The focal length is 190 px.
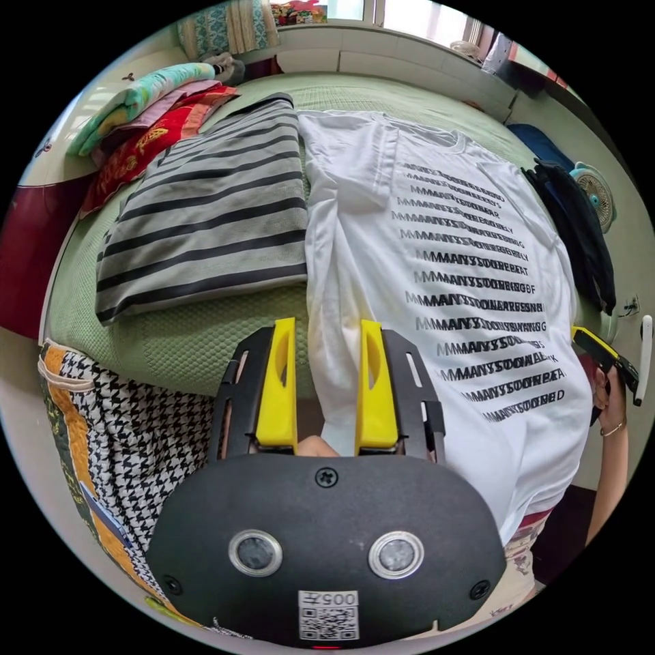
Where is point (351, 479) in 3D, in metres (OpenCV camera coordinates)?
(0.006, 0.044, 0.047)

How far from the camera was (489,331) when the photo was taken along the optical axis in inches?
8.32

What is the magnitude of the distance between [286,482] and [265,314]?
7.50 inches

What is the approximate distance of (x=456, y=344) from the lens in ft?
0.692

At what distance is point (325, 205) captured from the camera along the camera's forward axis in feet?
0.666

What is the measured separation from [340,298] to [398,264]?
8.9 centimetres

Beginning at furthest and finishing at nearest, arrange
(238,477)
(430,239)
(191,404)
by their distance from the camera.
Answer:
(191,404)
(430,239)
(238,477)

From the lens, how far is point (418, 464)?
4.9 centimetres

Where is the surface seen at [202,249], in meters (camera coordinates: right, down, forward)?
(-0.155, -0.100, 0.190)

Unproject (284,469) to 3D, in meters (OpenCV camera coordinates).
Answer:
(-0.014, 0.042, 0.048)

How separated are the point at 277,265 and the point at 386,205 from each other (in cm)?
18.2

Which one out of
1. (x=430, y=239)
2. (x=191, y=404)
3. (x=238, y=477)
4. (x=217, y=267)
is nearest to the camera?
(x=238, y=477)

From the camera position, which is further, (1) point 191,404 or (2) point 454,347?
(1) point 191,404

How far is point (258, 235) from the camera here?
0.656 ft

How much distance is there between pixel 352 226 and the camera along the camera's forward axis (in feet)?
0.729

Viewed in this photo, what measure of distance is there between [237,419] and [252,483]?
0.094 feet

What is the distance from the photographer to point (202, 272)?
18.6 cm

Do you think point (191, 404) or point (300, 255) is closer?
point (300, 255)

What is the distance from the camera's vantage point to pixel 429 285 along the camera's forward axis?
218 millimetres

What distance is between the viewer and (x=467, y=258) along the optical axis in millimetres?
225

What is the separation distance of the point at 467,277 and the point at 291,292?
0.240 meters

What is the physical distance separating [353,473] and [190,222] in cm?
29.7
